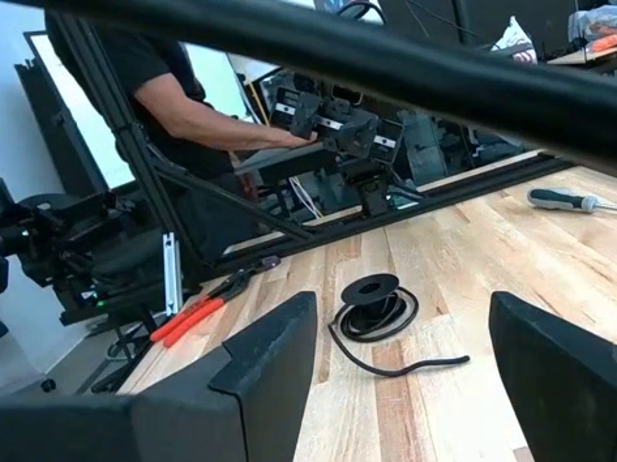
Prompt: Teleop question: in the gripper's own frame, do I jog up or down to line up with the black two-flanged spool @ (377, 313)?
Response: Down

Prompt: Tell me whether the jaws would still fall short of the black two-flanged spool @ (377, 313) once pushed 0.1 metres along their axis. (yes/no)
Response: Yes

